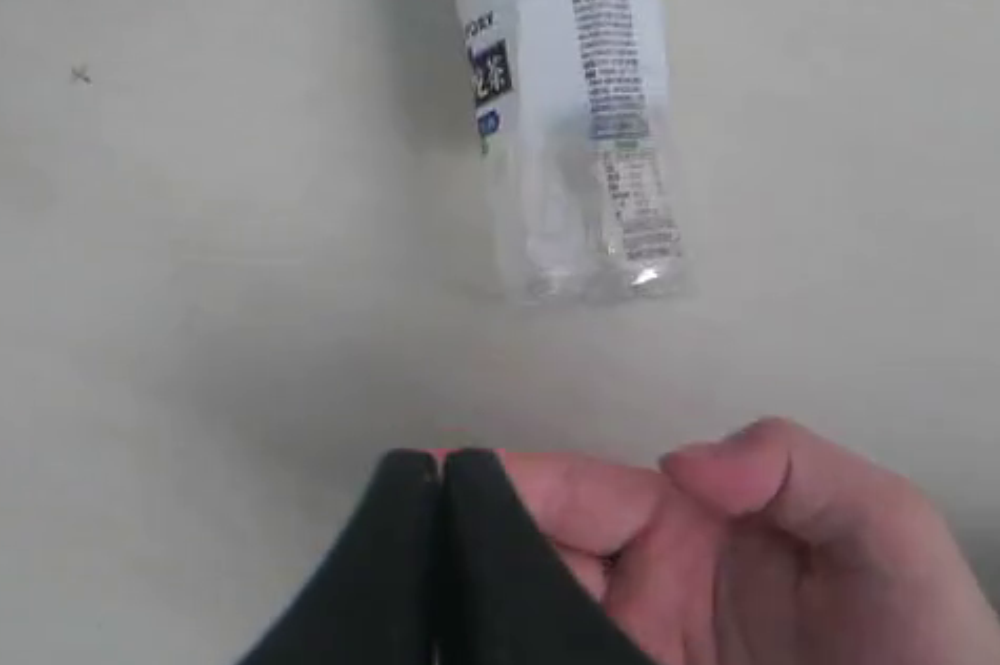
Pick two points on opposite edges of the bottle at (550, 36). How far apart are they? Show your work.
Physical size ≈ 6.2 cm
Opposite edges: (465, 46), (661, 23)
Size in pixels = √((661 - 465)² + (46 - 23)²) = 197 px
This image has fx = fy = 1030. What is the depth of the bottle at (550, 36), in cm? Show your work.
Distance from the camera = focal length · physical size / size in pixels = 1030 · 6.2 / 197 = 32.4 cm
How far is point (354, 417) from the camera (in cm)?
37.7
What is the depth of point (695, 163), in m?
0.368
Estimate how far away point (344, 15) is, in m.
0.393
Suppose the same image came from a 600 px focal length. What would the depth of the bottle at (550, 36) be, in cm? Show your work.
Distance from the camera = focal length · physical size / size in pixels = 600 · 6.2 / 197 = 18.9 cm
